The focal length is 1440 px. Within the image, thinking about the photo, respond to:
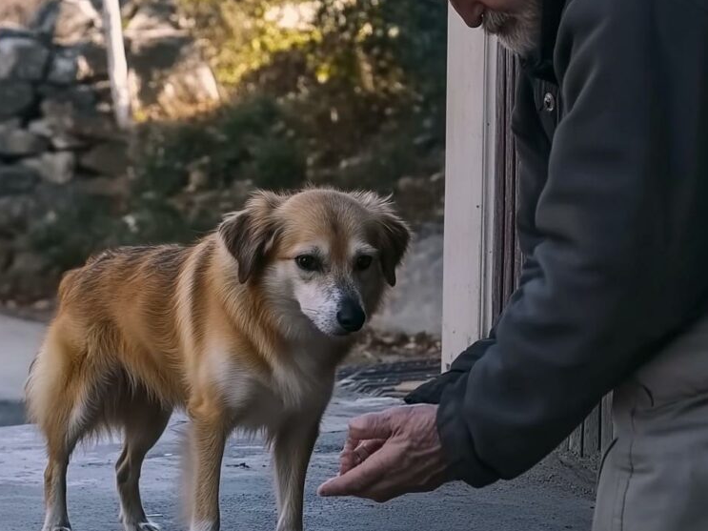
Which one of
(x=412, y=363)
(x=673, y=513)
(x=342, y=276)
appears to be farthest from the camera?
(x=412, y=363)

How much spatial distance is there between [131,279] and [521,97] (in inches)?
97.9

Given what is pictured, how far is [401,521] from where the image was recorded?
496 centimetres

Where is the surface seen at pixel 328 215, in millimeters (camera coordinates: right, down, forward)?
(-75, -143, 4168)

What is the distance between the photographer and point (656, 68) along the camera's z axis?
68.2 inches

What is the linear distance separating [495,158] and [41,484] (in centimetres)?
217

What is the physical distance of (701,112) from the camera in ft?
5.73

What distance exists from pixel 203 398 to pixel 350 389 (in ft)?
11.1

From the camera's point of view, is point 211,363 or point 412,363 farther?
point 412,363

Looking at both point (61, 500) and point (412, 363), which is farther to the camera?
point (412, 363)

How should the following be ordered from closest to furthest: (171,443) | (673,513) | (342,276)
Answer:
(673,513)
(342,276)
(171,443)

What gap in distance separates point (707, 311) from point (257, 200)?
8.27ft

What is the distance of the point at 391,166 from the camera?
12.9 meters

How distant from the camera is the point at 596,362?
6.05 ft

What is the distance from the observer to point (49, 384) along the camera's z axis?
4.77 m

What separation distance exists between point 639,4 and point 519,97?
677mm

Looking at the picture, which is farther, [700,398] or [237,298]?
[237,298]

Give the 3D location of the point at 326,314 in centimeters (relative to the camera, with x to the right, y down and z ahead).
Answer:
(-8, 14, 403)

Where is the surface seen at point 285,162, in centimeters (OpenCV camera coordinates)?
(-64, -96, 1339)

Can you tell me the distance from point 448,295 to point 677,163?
4027 millimetres

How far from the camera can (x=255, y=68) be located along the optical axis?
14267 millimetres

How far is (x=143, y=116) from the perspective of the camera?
14.5 m

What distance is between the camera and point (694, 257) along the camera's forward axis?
180 centimetres
